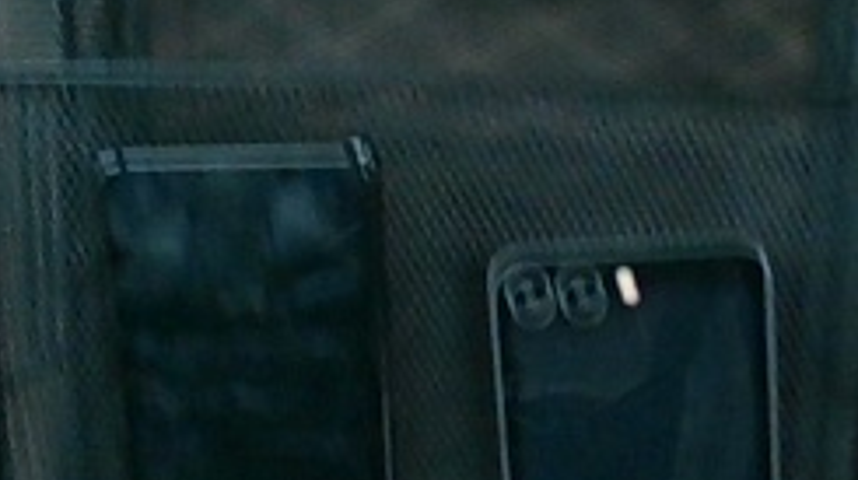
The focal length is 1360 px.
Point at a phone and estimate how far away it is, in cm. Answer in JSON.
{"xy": [243, 243], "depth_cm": 34.4}
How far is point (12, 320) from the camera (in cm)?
37.6
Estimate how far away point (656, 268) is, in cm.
34.8
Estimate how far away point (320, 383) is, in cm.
35.4
